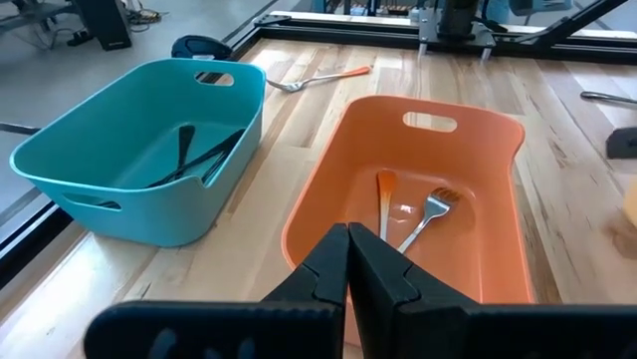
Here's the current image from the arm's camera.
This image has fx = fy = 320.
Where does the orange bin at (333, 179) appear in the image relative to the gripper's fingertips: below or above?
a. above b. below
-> a
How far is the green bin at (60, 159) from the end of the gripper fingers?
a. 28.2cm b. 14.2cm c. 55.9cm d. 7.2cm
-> a
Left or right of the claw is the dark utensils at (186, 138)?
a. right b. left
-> b
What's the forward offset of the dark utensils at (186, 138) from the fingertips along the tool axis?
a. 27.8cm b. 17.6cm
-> a
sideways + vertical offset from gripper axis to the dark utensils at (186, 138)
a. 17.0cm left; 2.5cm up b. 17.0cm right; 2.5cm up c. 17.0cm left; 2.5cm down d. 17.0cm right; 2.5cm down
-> c
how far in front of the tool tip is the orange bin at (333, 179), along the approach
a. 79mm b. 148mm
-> b
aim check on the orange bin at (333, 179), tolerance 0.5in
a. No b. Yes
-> a
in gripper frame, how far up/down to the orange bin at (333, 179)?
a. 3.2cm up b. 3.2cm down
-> b
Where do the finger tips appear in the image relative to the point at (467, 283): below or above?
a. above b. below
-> a
